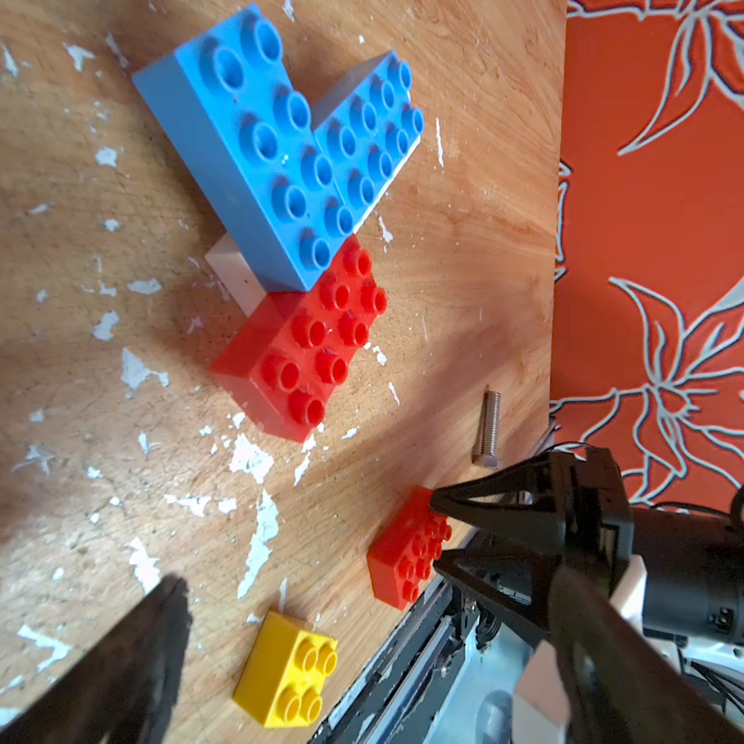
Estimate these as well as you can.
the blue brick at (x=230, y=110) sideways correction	Left 3 cm.
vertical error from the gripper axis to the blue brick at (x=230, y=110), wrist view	Up 9 cm.
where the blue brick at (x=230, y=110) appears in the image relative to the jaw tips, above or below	Above.
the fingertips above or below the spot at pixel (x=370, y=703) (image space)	Above.
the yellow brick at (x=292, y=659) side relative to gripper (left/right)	Left.
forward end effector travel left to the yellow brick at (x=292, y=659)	3 cm.
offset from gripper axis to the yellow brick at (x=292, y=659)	Left 2 cm, down 8 cm.
